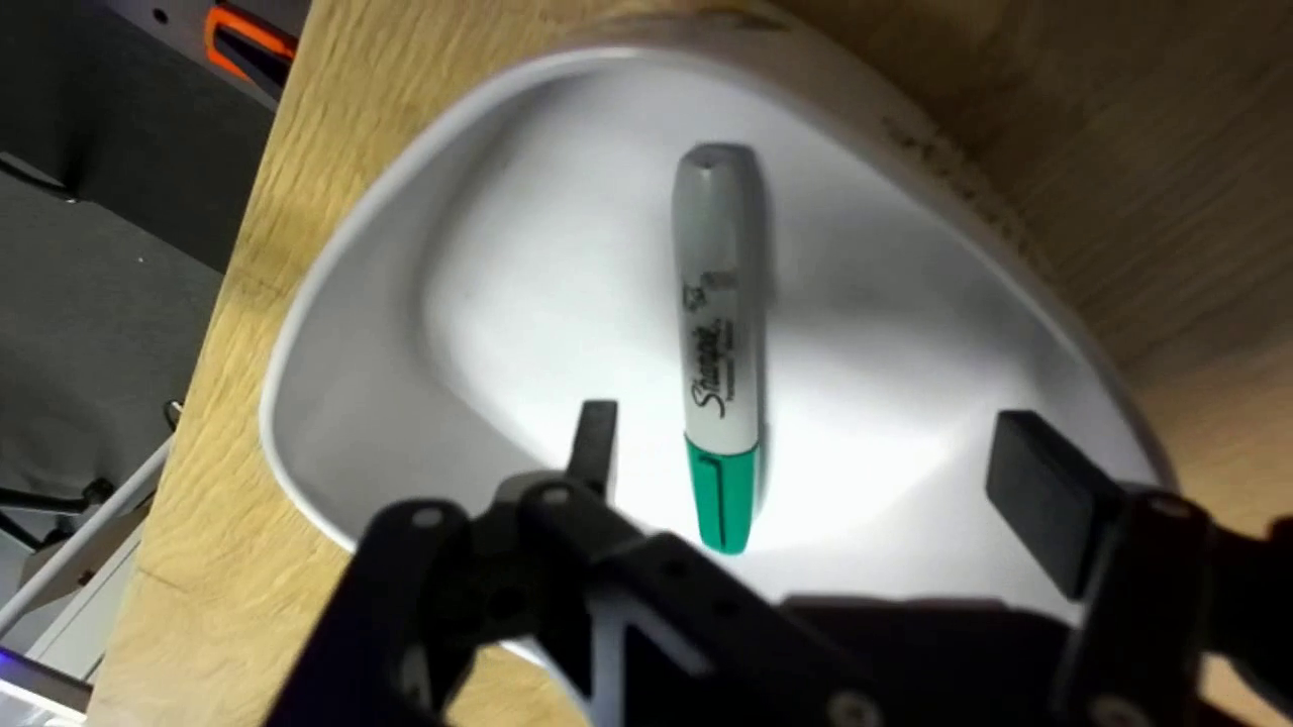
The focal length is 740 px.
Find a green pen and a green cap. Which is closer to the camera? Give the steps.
Green pen: at (715, 183), depth ~ 17.0 cm
Green cap: at (724, 473), depth ~ 22.0 cm
Comparison: 17.0 < 22.0
Closer to the camera: green pen
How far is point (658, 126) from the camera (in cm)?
17.1
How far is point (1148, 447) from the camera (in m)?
0.13
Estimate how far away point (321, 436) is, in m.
0.18
